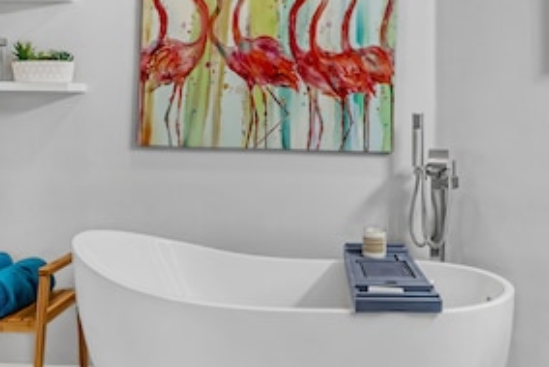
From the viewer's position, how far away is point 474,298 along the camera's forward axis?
2.30 m

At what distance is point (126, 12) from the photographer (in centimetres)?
273

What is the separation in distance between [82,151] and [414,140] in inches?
54.7

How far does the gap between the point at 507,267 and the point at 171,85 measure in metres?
1.51

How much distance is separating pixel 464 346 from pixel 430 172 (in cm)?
80

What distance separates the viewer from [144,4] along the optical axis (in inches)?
106

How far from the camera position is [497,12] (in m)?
2.41

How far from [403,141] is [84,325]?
54.7 inches

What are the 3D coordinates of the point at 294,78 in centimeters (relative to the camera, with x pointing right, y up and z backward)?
(9, 44, -265)

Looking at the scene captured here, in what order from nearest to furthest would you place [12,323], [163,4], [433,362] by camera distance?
[433,362]
[12,323]
[163,4]

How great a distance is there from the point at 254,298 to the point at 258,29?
3.51 feet

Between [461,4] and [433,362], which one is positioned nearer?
[433,362]

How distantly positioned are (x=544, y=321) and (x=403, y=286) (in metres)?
0.81

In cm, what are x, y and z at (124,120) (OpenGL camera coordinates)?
(-63, 27, -277)

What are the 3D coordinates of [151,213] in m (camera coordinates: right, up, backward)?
(-0.51, -0.12, -2.80)

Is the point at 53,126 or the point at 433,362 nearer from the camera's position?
the point at 433,362

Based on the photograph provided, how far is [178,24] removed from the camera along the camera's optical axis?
2674 millimetres

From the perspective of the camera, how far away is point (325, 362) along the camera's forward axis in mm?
1860

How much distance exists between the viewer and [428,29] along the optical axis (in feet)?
8.56

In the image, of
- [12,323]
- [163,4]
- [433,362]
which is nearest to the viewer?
[433,362]

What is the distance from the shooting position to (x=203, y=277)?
8.50 feet

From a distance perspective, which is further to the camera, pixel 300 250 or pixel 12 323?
pixel 300 250

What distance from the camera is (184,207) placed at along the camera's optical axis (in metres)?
2.78
